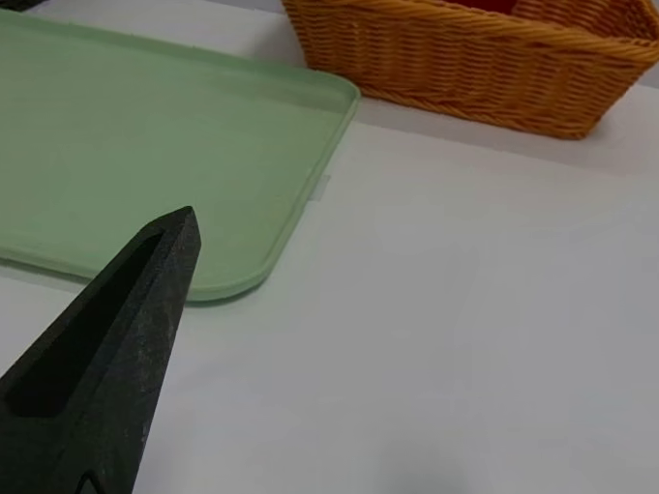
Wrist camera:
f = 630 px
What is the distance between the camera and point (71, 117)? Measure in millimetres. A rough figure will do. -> 419
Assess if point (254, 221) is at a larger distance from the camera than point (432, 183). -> no
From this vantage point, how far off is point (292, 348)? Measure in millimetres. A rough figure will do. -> 275
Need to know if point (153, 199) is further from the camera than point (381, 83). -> no
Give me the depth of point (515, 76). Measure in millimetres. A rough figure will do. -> 434
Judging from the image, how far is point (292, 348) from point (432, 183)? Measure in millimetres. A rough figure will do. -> 170
